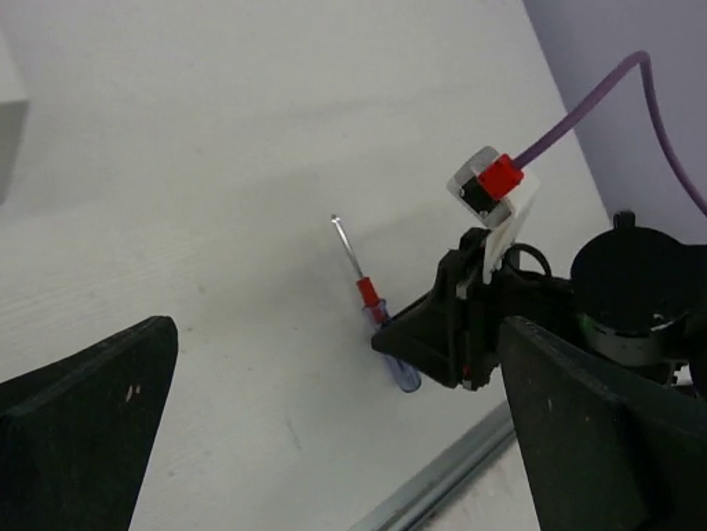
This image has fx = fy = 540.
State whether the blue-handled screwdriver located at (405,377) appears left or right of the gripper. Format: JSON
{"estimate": "right"}

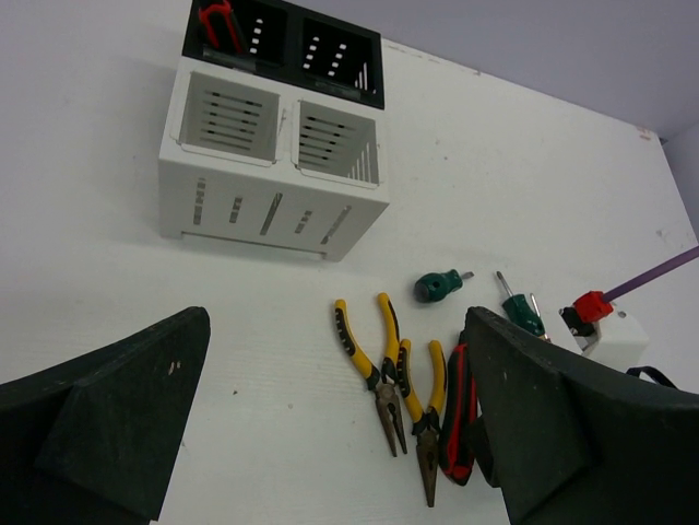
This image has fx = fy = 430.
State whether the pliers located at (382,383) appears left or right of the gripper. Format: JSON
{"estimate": "right"}

